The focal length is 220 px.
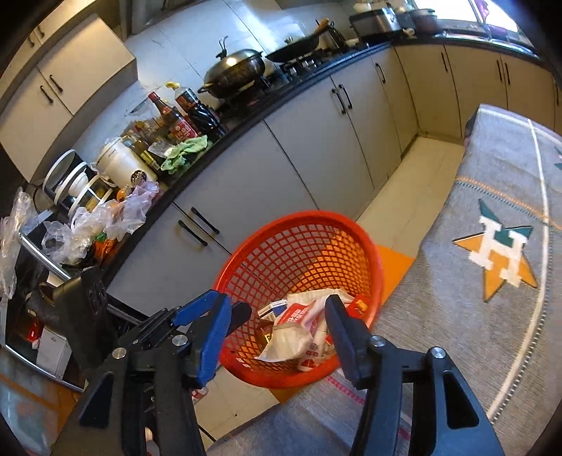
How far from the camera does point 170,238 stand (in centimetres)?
61.7

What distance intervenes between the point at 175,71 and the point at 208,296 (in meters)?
1.174

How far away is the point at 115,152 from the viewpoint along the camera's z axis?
591 millimetres

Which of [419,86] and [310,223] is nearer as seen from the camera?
[310,223]

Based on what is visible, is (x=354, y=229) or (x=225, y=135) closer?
(x=354, y=229)

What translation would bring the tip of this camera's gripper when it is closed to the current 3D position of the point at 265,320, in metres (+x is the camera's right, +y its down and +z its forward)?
(-0.018, 0.073, 0.162)

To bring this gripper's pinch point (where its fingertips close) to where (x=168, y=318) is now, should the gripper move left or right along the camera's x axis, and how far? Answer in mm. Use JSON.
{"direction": "left", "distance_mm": 113}

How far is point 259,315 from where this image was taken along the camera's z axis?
301 millimetres

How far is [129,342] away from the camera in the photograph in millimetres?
155

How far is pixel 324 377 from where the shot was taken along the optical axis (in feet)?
0.474

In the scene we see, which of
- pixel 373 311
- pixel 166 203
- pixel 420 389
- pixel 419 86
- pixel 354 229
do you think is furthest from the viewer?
pixel 419 86

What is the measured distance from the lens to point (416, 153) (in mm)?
1172

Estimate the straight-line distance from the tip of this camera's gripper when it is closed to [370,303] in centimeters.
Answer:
8.1

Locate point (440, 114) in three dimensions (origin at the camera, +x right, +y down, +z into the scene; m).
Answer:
(1.108, -0.866, 0.939)

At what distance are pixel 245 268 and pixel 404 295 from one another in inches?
8.42

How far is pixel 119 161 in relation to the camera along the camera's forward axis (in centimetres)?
61.6

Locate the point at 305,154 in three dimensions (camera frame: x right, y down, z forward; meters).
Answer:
(0.109, -0.339, 0.776)

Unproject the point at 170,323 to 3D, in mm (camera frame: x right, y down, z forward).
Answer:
(-110, 84, 192)

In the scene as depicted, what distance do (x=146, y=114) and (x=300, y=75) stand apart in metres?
0.754

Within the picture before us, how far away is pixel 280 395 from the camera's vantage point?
0.982 ft

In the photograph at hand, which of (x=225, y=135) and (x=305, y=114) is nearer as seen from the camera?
(x=225, y=135)

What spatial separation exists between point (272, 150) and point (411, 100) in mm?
1211

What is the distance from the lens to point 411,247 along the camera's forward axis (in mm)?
887

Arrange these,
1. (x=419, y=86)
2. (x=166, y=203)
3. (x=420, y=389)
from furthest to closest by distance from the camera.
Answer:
(x=419, y=86)
(x=166, y=203)
(x=420, y=389)

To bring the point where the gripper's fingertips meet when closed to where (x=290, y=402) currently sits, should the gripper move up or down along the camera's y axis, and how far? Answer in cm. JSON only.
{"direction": "down", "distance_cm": 9.8}

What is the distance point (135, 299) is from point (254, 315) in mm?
563

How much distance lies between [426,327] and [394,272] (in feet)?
0.745
